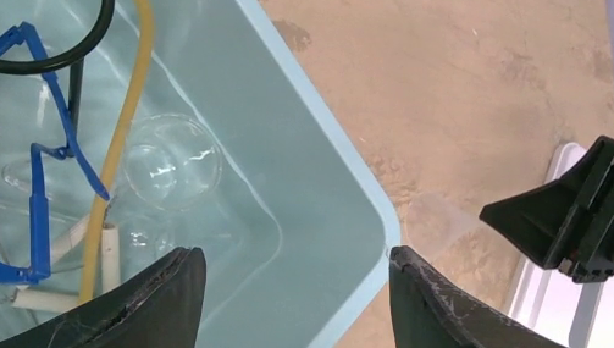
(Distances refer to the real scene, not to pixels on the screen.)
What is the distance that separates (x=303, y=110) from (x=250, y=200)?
0.115 meters

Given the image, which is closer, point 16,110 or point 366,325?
point 16,110

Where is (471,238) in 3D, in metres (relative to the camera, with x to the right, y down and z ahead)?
(0.166, 0.065, 0.524)

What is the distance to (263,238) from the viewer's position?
37.6 centimetres

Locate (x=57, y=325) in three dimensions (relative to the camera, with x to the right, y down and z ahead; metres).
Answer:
(-0.042, 0.025, 0.089)

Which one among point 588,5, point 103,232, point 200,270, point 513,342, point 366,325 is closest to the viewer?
point 513,342

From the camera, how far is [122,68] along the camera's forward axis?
356 millimetres

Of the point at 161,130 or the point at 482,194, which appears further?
the point at 482,194

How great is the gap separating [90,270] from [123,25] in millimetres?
152

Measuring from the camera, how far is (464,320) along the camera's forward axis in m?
0.090

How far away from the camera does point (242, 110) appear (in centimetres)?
30.8

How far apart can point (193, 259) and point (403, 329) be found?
0.179ft

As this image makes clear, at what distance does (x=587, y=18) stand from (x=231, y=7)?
616 mm

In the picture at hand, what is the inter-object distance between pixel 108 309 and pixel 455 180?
0.467 m

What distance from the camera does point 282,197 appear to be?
1.112ft

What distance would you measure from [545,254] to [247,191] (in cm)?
21.7

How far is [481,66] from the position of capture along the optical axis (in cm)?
56.3

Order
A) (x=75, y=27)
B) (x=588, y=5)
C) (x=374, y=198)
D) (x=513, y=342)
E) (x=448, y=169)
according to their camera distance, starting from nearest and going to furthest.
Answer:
(x=513, y=342), (x=374, y=198), (x=75, y=27), (x=448, y=169), (x=588, y=5)

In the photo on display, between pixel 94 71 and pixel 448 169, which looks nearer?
pixel 94 71

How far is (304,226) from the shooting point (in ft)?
1.104

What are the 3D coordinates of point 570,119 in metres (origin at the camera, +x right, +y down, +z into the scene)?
(0.330, -0.069, 0.642)

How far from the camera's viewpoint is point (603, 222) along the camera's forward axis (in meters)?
0.330

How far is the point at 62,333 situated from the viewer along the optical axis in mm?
84
